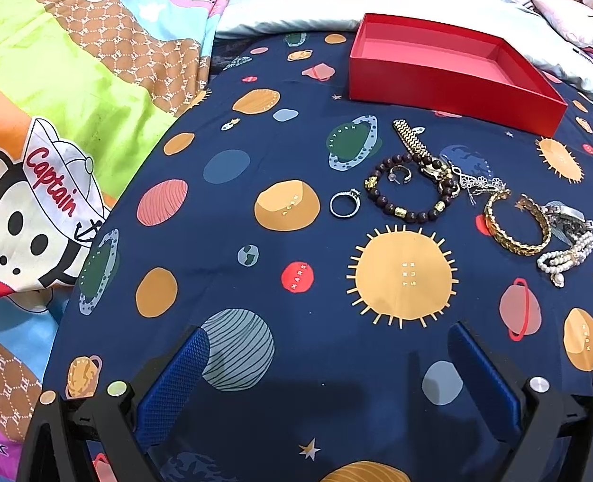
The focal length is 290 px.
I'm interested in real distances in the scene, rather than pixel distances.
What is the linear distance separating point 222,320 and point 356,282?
0.082 metres

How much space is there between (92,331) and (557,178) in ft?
1.374

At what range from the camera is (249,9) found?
17.72 inches

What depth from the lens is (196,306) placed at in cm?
17.0

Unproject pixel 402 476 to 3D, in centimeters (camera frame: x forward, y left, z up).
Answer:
(10.4, -5.0, -11.9)

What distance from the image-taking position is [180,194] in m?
0.226

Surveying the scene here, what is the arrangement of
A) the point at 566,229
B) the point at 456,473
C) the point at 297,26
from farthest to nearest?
the point at 297,26 > the point at 566,229 > the point at 456,473

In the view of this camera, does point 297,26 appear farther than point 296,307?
Yes

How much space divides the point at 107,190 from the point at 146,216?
125 mm

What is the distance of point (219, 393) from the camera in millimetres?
140

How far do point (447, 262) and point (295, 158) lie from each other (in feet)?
0.468

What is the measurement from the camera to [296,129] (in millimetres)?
254

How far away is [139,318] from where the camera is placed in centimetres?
16.9

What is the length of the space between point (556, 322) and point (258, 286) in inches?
7.87

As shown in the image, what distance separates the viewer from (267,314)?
16.3cm

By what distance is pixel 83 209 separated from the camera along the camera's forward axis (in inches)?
10.19

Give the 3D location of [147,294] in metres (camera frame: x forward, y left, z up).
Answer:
(0.178, 0.102, -0.036)

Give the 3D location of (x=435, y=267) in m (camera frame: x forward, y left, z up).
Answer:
(0.166, -0.086, -0.016)

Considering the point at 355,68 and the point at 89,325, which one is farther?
the point at 355,68

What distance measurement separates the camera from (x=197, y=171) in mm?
239

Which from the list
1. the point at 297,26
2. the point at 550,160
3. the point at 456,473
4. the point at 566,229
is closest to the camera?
the point at 456,473

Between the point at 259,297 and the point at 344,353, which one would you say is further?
the point at 259,297

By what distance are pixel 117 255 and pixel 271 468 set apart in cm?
18.4
